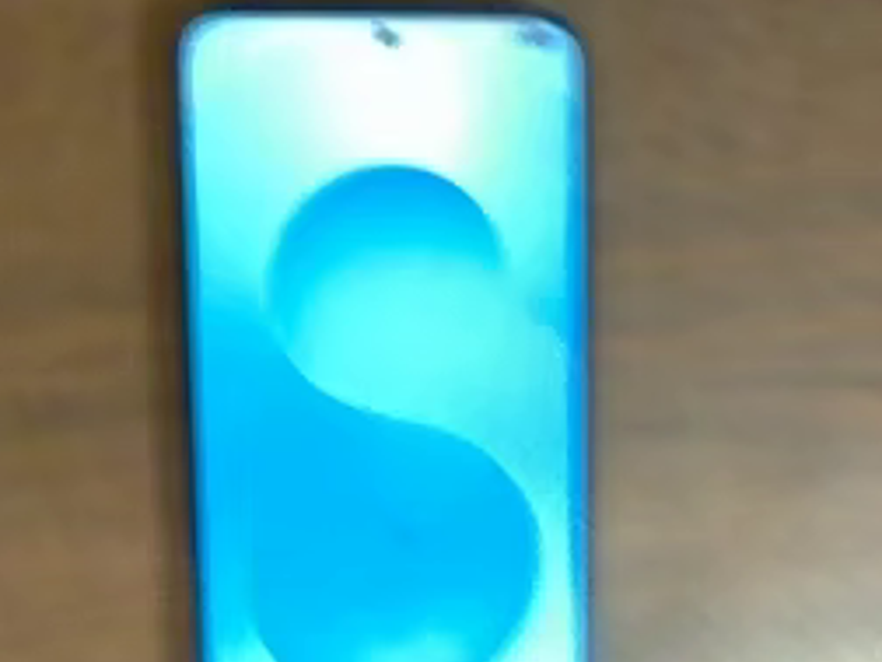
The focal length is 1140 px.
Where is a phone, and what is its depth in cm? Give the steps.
Location: (383, 159)
Edge pixels: (190, 436), (585, 432)
Span in the image = sqrt((585 - 190)**2 + (436 - 432)**2) = 395 px
Physical span ~ 7.6 cm
Depth = focal length * physical span / span in the image = 1140 * 7.6 / 395 = 21.9 cm
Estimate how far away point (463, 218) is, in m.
0.212
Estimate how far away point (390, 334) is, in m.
0.211
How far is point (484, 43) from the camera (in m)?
0.213
